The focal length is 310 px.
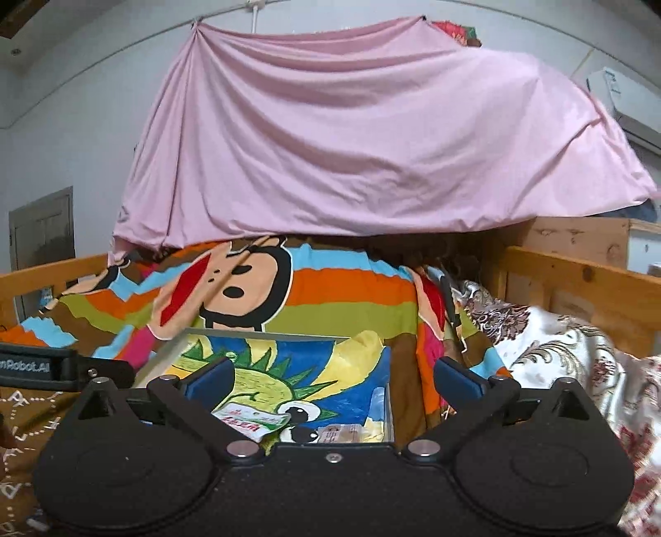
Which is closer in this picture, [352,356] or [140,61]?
[352,356]

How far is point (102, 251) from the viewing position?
1141 mm

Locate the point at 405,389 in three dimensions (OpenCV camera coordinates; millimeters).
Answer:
(93, 139, 386)

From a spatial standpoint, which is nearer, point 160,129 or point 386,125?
point 386,125

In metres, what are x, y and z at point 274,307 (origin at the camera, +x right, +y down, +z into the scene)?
(-0.113, 0.043, 0.579)

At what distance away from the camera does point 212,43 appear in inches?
33.10

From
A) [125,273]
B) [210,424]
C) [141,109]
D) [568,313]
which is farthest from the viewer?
[141,109]

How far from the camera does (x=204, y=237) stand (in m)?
0.810

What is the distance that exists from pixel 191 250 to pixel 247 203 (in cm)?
19.7

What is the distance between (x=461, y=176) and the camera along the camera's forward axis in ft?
1.965

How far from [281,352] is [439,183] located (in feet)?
1.552

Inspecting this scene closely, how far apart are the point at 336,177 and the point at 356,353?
44.0cm

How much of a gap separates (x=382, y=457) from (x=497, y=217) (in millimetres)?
641

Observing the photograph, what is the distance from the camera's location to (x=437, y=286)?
60.0cm

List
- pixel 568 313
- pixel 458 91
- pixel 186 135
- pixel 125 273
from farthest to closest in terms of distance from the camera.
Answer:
pixel 186 135 > pixel 125 273 > pixel 458 91 > pixel 568 313

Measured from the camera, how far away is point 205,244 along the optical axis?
0.767 m

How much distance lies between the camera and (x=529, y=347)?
33.6 centimetres

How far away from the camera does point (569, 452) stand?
4.4cm

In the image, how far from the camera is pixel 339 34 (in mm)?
868

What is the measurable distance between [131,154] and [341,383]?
131.5 centimetres

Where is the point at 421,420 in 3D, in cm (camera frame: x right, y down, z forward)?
(10.2, 15.9, 32.7)

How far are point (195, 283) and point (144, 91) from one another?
3.648 ft

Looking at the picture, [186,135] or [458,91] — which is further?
[186,135]
